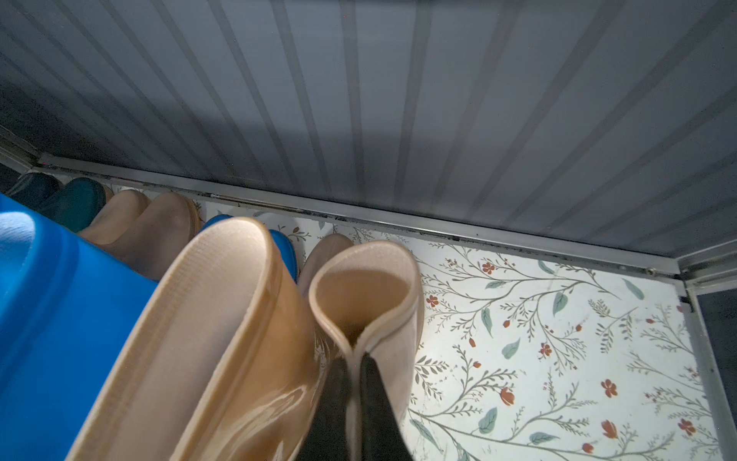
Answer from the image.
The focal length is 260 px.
left or right for the back-corner beige boot at 213,385
Answer: left
